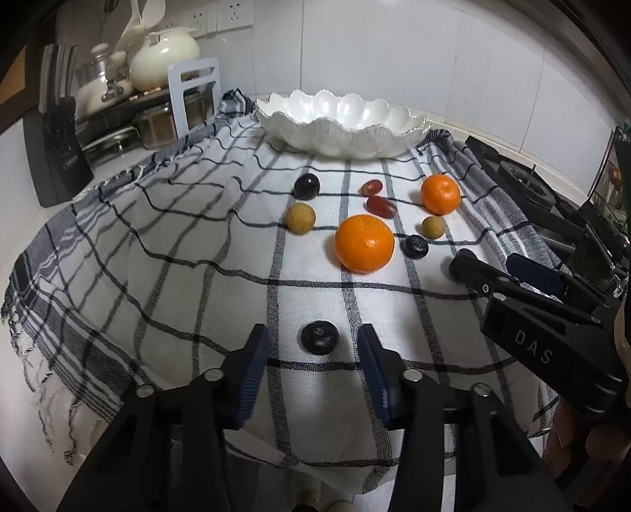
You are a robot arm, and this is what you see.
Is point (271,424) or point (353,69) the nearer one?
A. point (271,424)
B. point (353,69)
A
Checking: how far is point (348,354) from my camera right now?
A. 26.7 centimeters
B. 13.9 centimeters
B
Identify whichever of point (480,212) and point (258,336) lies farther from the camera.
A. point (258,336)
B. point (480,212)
B
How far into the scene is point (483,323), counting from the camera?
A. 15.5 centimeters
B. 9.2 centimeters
B
